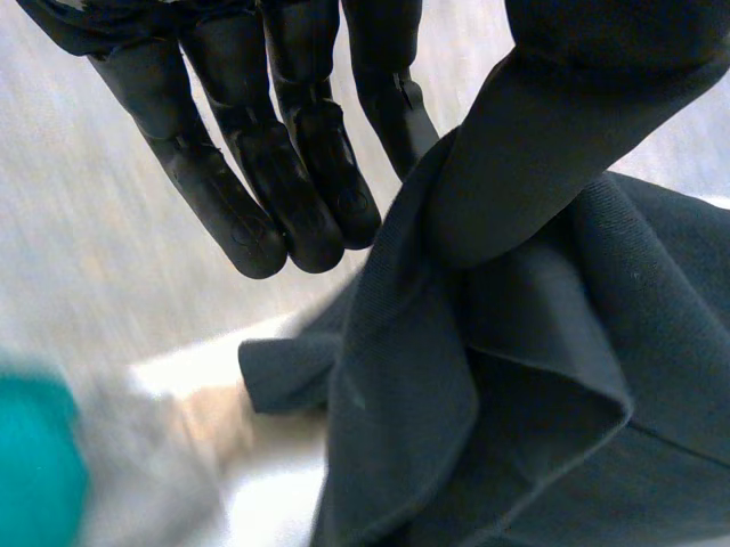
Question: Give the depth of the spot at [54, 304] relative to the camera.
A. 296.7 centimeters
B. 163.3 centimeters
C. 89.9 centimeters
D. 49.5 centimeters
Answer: D. 49.5 centimeters

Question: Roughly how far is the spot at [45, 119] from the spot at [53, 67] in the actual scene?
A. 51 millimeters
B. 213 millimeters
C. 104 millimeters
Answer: A. 51 millimeters

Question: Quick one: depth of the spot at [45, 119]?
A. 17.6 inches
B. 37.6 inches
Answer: A. 17.6 inches

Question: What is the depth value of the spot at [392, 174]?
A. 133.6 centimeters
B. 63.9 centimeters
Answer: B. 63.9 centimeters

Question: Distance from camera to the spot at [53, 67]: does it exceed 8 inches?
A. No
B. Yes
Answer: B. Yes

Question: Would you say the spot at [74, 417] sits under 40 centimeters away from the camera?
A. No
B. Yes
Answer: B. Yes

